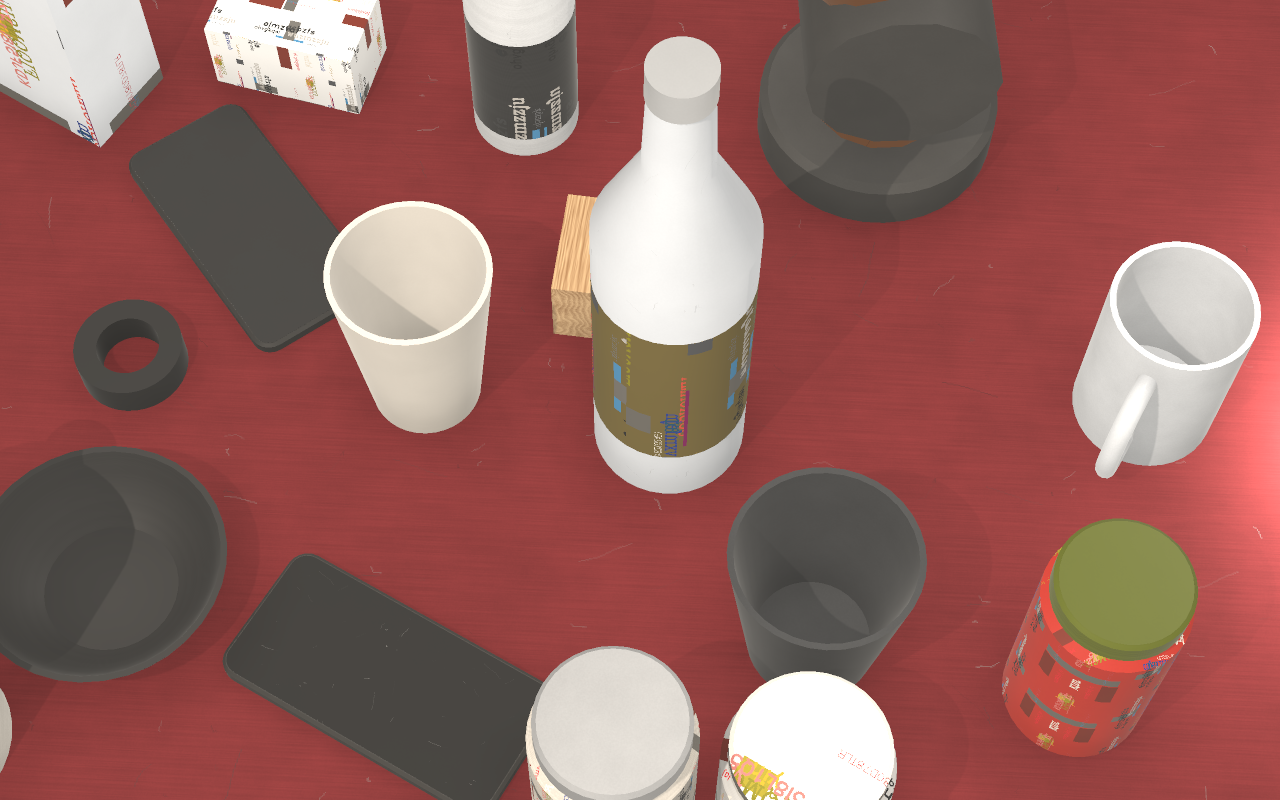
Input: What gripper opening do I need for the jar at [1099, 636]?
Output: 0.064 m.
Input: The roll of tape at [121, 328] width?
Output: 0.054 m.
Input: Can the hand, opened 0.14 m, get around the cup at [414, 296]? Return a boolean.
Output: True
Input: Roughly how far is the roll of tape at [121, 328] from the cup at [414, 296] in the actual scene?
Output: 0.156 m.
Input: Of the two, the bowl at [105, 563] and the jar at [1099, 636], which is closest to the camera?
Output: The jar.
